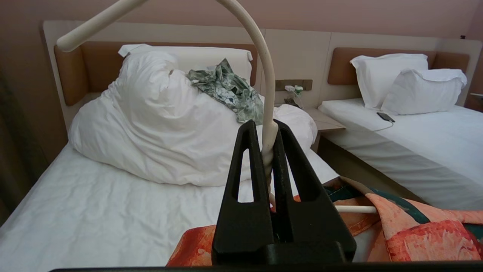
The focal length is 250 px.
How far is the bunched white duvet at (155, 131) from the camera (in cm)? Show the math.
Actual span ≈ 44.5 cm
Endpoints: (139, 176), (178, 70)
Apparent span = √((178 − 139)² + (176 − 70)²) = 113 px
Distance = focal length × actual span / apparent span = 250 × 44.5 / 113 = 98.5 cm
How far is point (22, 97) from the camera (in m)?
1.298
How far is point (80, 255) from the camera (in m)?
0.635
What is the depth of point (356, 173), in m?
1.751
